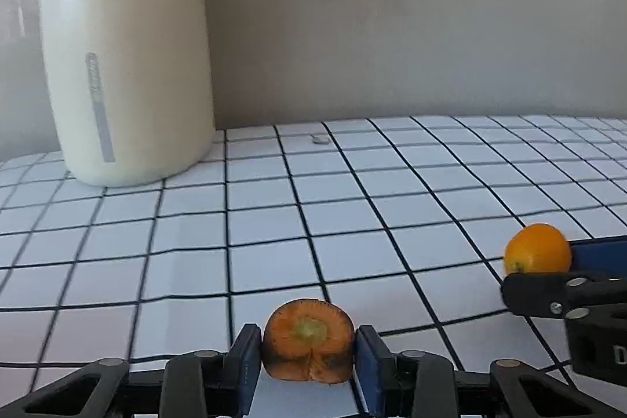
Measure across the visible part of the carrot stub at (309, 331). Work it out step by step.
Physical size ≈ 3.0 cm
Edges: (305, 381), (312, 298)
Apparent size = √((312 − 305)² + (381 − 298)²) = 83 px
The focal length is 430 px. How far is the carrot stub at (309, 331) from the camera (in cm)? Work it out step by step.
Depth = focal length × physical size / apparent size = 430 × 3.0 / 83 = 15.5 cm
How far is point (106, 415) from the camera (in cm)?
7.1
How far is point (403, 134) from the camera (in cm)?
39.5
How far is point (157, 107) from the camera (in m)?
0.288
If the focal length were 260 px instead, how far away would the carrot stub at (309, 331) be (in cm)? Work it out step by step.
Depth = focal length × physical size / apparent size = 260 × 3.0 / 83 = 9.4 cm
